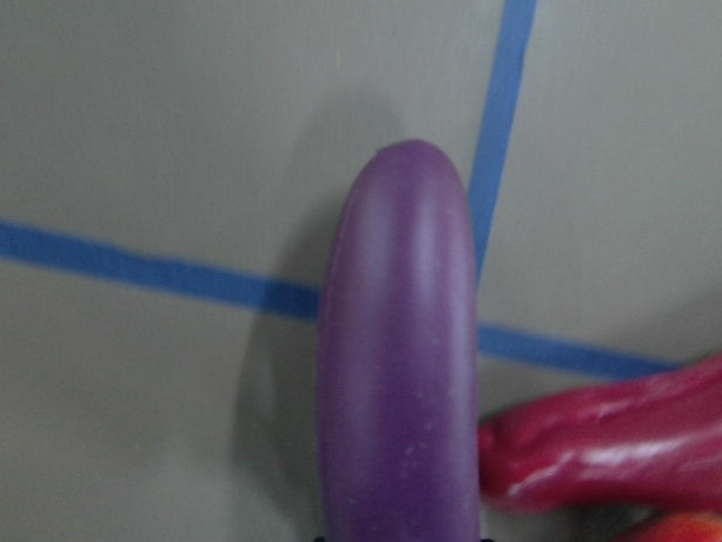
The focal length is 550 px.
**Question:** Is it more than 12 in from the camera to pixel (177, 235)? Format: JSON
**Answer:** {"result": false}

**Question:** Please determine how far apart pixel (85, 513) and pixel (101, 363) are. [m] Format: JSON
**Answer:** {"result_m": 0.045}

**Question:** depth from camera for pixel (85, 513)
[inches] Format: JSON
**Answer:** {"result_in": 6.3}

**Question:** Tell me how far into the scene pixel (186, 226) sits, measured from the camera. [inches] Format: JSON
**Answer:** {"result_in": 6.2}

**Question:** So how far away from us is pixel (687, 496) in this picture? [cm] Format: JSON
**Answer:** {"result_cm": 15.4}

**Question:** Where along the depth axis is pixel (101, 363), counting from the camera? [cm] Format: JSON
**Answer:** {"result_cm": 15.7}

